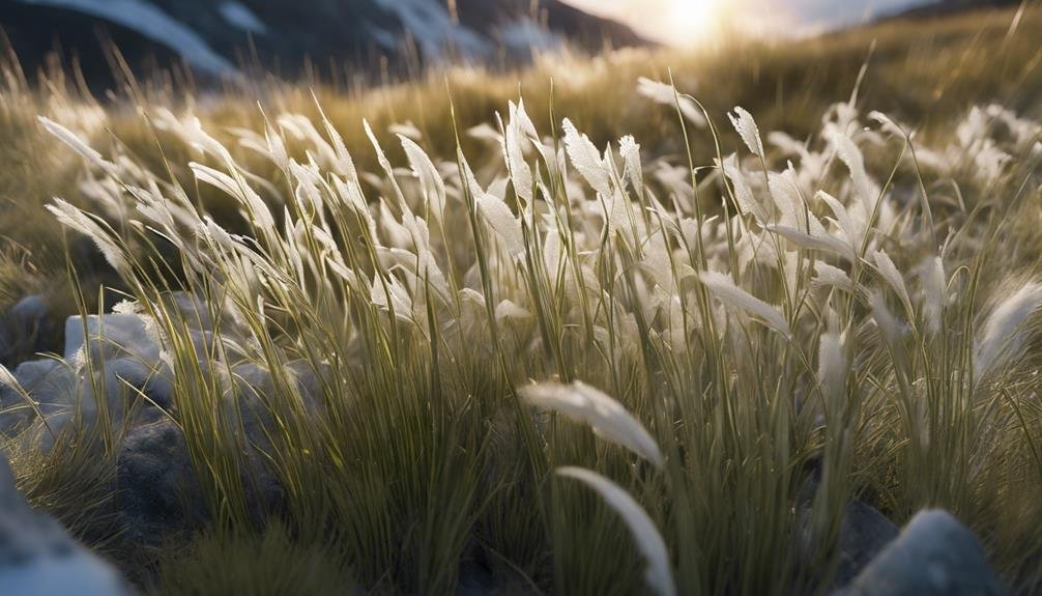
Is it more than 1200 mm from the camera to the rock near (177, 484)?
Options: No | Yes
No

What's the z-distance of the point at (142, 458) from the camera?
Options: 959 mm | 458 mm
959 mm

Relative to the camera, is the point at (869, 446) nearer than the feathery grass plume near (596, 415)?
Options: Yes | No
No

Estimate the camera's range to the point at (756, 495).
Options: 5394 mm | 1494 mm | 786 mm | 2838 mm
786 mm

How far does the point at (363, 458) lie from the point of view of this shot?
Options: 885 mm | 1298 mm
885 mm

So how far is the feathery grass plume near (596, 415) from the rock near (177, 484)?
Options: 996 mm | 1520 mm | 428 mm | 653 mm
428 mm

